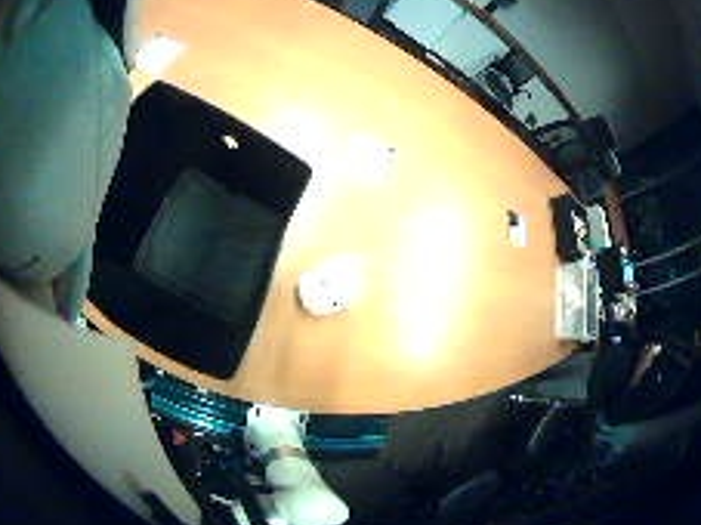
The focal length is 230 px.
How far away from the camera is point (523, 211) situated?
97.7 centimetres

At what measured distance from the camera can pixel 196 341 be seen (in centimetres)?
29.4

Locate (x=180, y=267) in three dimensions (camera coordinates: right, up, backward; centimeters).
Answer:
(-36.3, -4.0, -45.8)

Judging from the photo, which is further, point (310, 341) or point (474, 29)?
point (474, 29)

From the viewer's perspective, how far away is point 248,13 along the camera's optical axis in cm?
48.9

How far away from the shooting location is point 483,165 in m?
0.881

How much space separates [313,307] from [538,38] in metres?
3.237

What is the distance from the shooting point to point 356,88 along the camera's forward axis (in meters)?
0.650

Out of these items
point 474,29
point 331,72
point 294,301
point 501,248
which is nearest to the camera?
point 294,301

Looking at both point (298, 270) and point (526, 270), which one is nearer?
point (298, 270)

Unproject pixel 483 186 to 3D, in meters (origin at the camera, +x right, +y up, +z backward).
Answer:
(0.572, 0.288, -0.859)

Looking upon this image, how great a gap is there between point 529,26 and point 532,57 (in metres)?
0.395

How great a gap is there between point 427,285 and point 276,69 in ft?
2.741

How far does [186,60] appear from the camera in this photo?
0.432 m

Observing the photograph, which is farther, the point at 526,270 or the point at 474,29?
the point at 474,29

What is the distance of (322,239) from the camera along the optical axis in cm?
58.8

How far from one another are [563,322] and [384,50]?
5.544 feet

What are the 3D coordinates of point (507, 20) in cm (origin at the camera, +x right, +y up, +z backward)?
(168.2, 235.1, -111.7)

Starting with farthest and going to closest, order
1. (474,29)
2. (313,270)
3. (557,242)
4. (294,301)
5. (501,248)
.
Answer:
1. (474,29)
2. (557,242)
3. (501,248)
4. (294,301)
5. (313,270)

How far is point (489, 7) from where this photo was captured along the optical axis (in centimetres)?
105.1

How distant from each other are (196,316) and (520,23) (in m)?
3.293

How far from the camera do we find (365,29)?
2.264 feet

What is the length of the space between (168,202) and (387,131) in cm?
68.1
